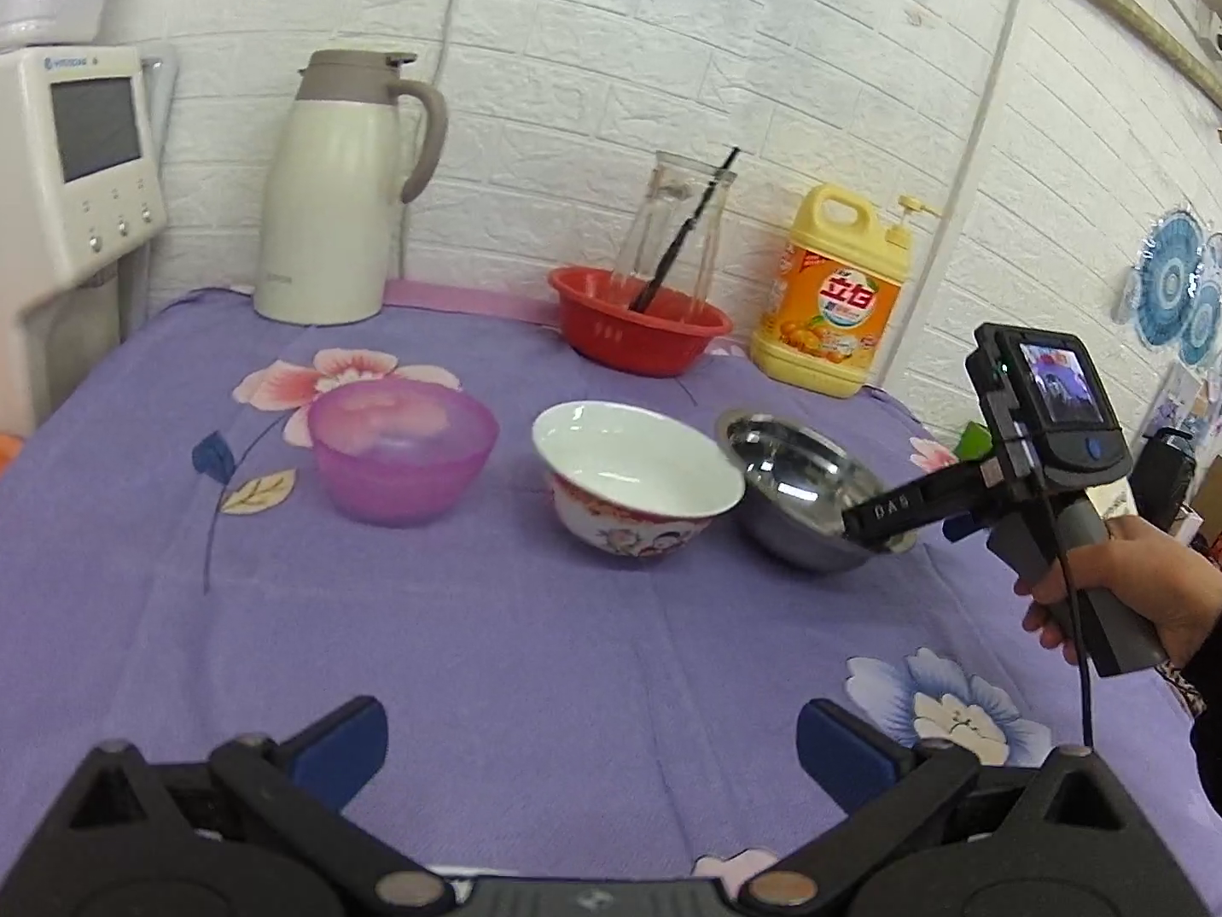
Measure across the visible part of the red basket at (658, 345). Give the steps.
True size ~ 14.2 cm
Opposite edges: (559, 304), (705, 347)
Apparent size = sqrt((705 - 559)**2 + (347 - 304)**2) = 152 px
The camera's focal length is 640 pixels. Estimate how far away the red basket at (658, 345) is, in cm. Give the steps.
Depth = focal length * true size / apparent size = 640 * 14.2 / 152 = 59.8 cm
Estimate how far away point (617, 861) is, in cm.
20.1
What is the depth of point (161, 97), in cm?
40.9
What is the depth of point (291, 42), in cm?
43.2
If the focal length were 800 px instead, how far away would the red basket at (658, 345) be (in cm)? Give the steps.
Depth = focal length * true size / apparent size = 800 * 14.2 / 152 = 74.7 cm
